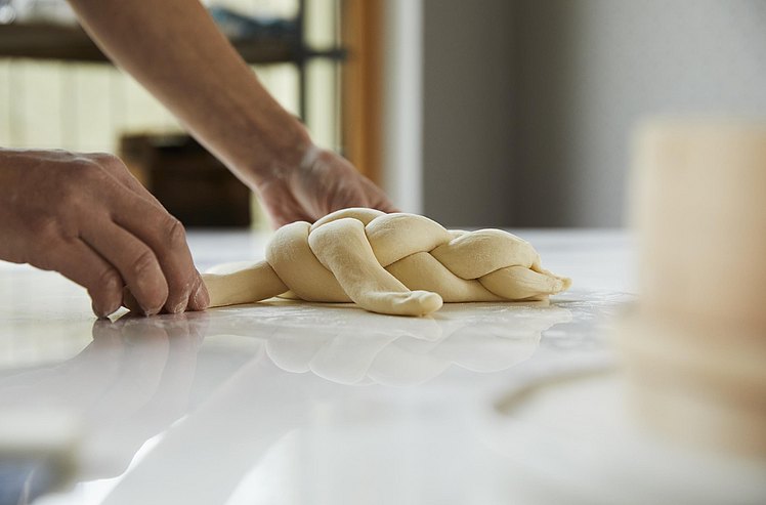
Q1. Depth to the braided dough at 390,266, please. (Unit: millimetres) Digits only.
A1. 752

